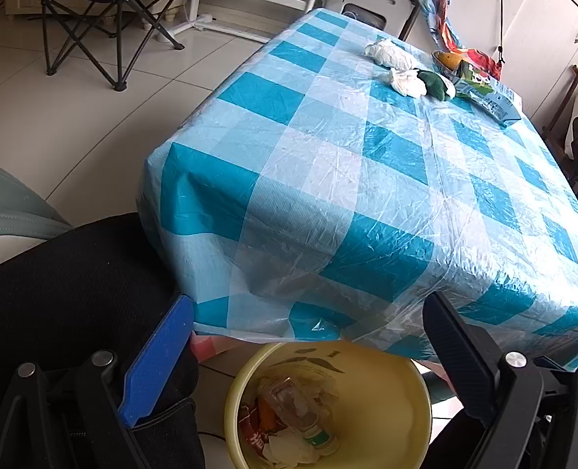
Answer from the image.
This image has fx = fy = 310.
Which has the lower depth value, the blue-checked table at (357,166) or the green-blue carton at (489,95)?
The blue-checked table.
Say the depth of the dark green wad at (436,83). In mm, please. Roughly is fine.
309 mm.
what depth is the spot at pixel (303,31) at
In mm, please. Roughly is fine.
334 mm.
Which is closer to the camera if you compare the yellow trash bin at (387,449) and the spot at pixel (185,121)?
The spot at pixel (185,121).
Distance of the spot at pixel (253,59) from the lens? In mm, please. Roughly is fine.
247 mm.
